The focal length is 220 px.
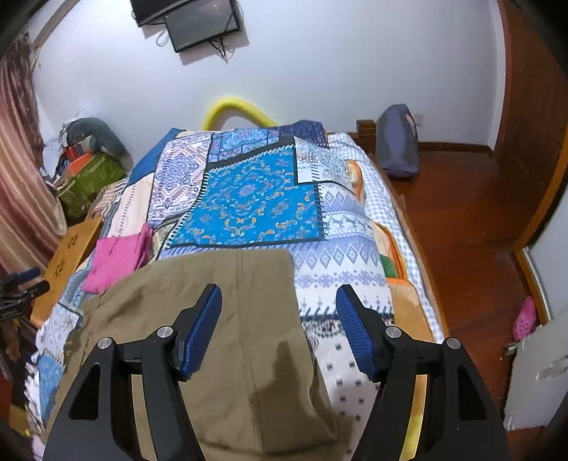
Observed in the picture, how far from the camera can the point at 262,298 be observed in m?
0.24

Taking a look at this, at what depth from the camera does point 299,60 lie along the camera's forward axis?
0.95 m

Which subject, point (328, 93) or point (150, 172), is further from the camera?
point (328, 93)

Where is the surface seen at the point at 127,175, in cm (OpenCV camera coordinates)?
(-128.8, -51.7, 151.3)

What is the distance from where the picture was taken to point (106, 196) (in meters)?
0.85

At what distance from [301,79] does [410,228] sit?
1.07 meters

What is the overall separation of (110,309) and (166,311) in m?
0.08

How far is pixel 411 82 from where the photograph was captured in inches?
37.26

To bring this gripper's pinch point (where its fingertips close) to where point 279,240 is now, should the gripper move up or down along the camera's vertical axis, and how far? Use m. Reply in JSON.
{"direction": "up", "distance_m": 0.029}

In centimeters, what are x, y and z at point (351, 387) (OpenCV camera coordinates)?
(7.4, 15.2, 17.2)

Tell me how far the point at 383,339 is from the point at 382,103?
4.929 feet

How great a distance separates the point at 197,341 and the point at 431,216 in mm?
1213

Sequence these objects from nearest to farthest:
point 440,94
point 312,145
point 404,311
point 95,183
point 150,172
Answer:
point 404,311 → point 312,145 → point 150,172 → point 440,94 → point 95,183

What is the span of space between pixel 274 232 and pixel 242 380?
8.22 inches

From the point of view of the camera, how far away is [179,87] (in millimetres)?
1047

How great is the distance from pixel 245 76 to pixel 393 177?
1063mm

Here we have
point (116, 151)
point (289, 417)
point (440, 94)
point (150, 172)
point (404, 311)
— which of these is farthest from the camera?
point (116, 151)

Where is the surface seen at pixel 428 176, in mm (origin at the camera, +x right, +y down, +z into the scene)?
(964, -373, 1121)

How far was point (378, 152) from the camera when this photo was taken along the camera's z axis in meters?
1.09

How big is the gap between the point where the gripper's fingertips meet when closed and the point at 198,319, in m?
0.06

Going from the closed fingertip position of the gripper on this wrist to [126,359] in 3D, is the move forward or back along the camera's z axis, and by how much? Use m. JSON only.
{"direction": "back", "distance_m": 0.072}

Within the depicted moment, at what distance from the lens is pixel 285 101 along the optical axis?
45.64 inches

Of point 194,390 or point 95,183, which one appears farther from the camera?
point 95,183

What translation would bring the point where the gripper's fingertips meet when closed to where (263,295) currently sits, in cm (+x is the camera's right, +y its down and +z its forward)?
(-1.6, 3.1, 11.0)

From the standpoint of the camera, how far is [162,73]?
95.3 cm

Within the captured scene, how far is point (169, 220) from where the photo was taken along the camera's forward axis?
1.399 ft

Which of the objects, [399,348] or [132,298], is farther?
[132,298]
